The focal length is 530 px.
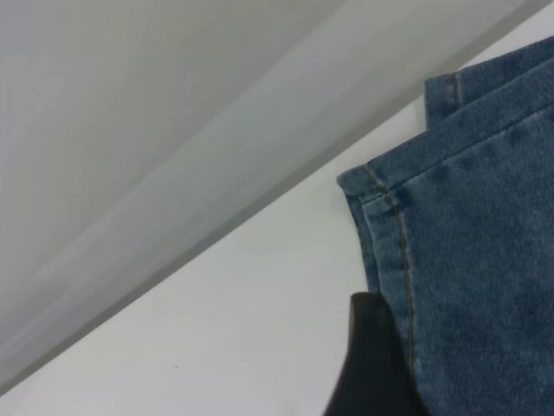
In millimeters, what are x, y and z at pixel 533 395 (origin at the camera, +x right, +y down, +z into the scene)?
(102, 74, 217)

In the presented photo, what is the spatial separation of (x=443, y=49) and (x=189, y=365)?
0.226 meters

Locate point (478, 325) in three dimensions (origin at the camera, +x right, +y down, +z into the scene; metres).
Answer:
(0.085, 0.048, 0.232)

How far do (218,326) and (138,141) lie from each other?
0.387 feet

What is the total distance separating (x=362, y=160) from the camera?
0.931 feet

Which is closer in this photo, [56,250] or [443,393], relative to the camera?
[443,393]

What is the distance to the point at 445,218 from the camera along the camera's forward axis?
9.75 inches

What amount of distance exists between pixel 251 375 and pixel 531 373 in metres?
0.139

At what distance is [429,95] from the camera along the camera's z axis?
260 mm

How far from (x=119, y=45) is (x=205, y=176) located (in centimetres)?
10.4

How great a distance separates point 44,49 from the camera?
0.242 meters

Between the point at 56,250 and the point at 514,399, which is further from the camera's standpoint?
the point at 56,250

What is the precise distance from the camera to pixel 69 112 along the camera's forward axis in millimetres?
277

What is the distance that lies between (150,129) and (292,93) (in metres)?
0.085

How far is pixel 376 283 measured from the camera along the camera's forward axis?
26.2cm

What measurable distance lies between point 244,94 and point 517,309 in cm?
18.3

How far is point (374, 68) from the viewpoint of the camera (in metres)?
0.296

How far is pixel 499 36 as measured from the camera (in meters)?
0.268

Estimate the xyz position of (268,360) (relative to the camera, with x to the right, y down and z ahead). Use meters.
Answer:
(-0.007, 0.079, 0.285)

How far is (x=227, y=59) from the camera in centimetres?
28.6
